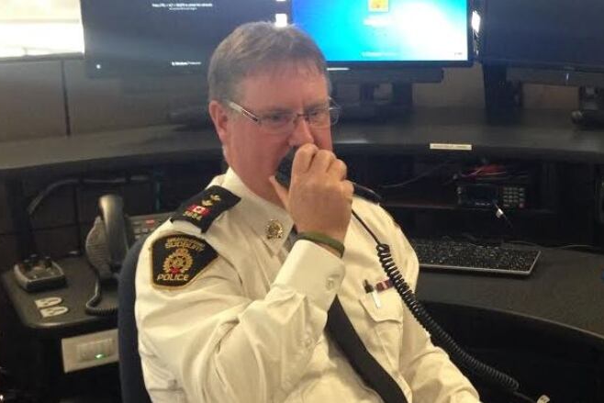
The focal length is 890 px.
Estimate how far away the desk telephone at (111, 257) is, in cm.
190.2
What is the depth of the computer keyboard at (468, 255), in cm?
188.2
